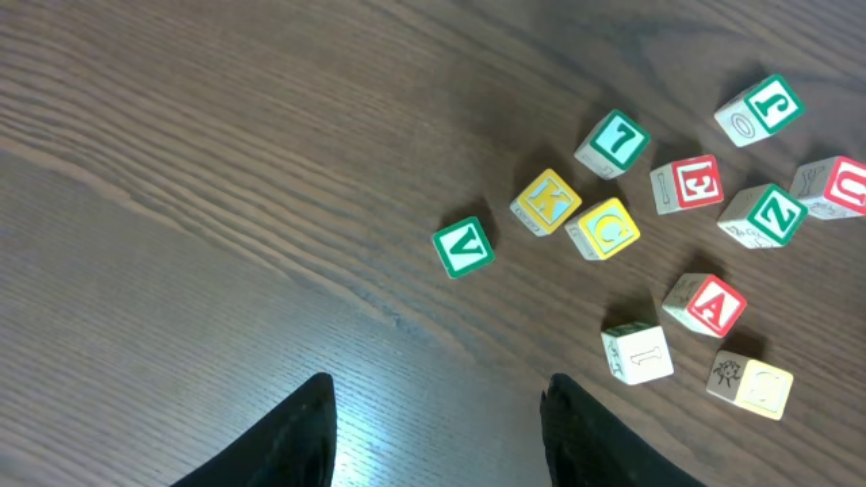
gripper has to go left to reach the yellow-faced cube seen at x=545, y=203? Answer yes or no.
No

How far does the green-faced cube seen at x=762, y=218 sit to either side of the jaws? Measure in mm. Number only. Use signs: + is right.
204

Distance the end effector must still advance to draw level with the yellow-faced cube seen at x=545, y=203? Measure in mm. Number only.
184

how far in front of the tool tip is the green-faced cube seen at x=762, y=218, along the approach
Measure in mm. Number only.
181

